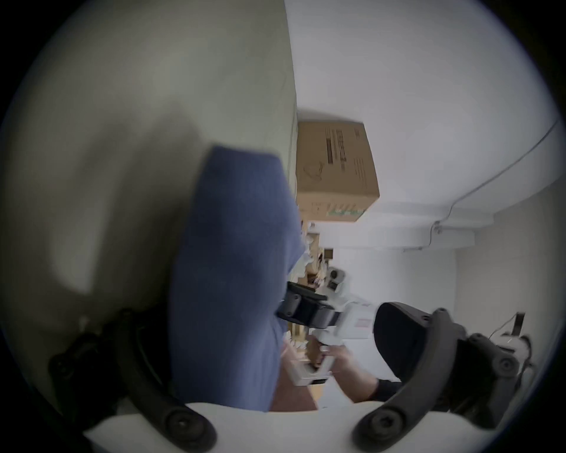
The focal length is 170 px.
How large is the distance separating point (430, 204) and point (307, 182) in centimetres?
272.6

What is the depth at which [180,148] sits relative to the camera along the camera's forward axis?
8.2 cm

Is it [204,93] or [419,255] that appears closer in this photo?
[204,93]

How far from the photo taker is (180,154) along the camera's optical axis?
83mm

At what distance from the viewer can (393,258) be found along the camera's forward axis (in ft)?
9.04

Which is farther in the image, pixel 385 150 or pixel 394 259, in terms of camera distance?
pixel 394 259

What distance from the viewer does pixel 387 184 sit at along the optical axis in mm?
1827

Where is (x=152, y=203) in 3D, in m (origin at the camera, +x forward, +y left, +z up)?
(0.066, 0.065, 0.012)

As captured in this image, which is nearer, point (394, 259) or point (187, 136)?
point (187, 136)

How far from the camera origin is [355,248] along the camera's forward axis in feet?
9.42

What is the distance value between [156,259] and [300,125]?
1.18 metres

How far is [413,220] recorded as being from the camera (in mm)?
2537

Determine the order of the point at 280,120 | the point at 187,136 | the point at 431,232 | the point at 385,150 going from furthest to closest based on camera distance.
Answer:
the point at 431,232
the point at 385,150
the point at 280,120
the point at 187,136

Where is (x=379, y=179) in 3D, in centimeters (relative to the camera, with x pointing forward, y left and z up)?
(173.9, -114.7, 57.0)

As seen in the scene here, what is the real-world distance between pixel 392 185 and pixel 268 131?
2094mm

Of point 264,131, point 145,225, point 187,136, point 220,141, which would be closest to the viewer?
point 145,225

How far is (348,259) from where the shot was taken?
284.2 centimetres

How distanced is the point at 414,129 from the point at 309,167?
3.228 ft

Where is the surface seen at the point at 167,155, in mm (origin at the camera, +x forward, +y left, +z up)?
(72, 63, 39)

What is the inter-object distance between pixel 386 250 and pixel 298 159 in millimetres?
2796

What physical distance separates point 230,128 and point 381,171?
1894 mm

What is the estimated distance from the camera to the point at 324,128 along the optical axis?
0.98 m

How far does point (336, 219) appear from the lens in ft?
4.15
